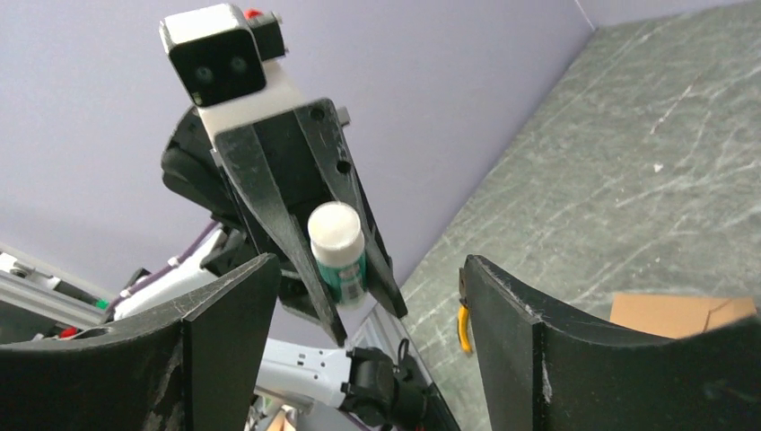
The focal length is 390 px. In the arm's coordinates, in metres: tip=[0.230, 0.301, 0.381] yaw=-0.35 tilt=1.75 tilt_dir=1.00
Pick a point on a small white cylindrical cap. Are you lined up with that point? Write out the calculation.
Small white cylindrical cap: pixel (334, 224)
Where the gripper would land if lowered vertically: (372, 262)
Gap right in the picture ≈ 0.007 m (as if seen from straight overhead; perspective puts the point's pixel left of the landing spot)
Gap up in the picture ≈ -0.004 m
Picture right, in the arm's axes = (cos(yaw), sin(yaw)) = (cos(-0.35), sin(-0.35)) = (0.939, -0.343)
Picture up, in the arm's axes = (-sin(yaw), cos(yaw)) = (0.343, 0.939)
Move = gap right * picture right + gap up * picture up = 0.007 * (0.939, -0.343) + (-0.004) * (0.343, 0.939) = (0.005, -0.006) m
Target = tip + move = (0.230, 0.301) + (0.005, -0.006) = (0.235, 0.295) m
Length of the move = sqrt(0.005^2 + (-0.006)^2) = 0.008 m
Lined up (within 0.02 m)? 0.008 < 0.02, so yes
